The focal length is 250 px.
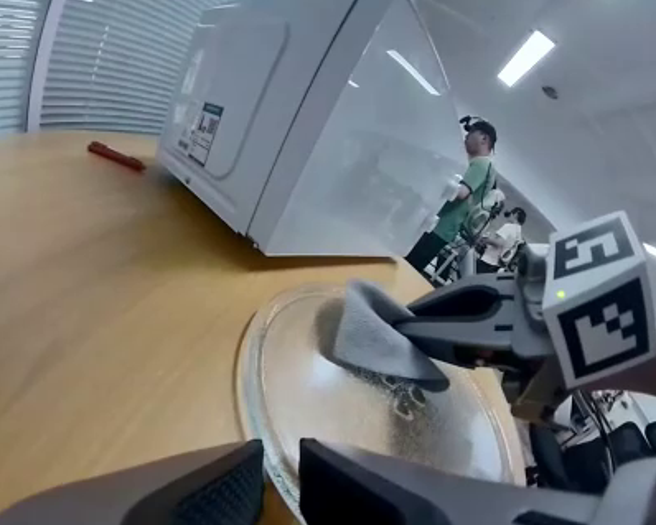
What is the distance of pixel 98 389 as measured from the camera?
0.07 meters

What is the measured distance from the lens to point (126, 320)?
0.11m

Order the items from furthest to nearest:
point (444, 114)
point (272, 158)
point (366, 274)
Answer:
point (366, 274)
point (444, 114)
point (272, 158)

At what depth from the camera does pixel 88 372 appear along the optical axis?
0.07 metres

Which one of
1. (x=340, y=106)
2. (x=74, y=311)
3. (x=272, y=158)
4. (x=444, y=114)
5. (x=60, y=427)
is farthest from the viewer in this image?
(x=444, y=114)

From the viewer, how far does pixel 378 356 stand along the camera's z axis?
0.607 ft

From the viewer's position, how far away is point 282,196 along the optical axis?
7.91 inches

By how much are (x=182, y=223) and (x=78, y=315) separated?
6.28 inches

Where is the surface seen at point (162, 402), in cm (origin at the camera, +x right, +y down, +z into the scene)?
(-7.7, 6.4, 8.7)

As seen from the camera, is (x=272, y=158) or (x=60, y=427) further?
(x=272, y=158)

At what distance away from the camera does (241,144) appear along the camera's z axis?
0.22 meters

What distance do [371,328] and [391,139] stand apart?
0.19 metres

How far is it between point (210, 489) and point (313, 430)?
0.260 feet

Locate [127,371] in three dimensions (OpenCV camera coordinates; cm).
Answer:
(-9.8, 5.0, 8.9)

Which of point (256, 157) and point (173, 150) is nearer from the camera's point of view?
point (256, 157)

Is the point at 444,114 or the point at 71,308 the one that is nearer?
the point at 71,308

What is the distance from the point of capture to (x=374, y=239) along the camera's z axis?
387mm

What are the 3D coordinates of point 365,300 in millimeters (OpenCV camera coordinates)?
(32, 31, 211)

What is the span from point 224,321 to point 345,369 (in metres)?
0.09

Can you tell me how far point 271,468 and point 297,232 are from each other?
19.2cm

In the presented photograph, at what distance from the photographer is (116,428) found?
65 mm

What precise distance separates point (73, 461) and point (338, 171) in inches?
10.18

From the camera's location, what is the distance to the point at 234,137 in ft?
0.73
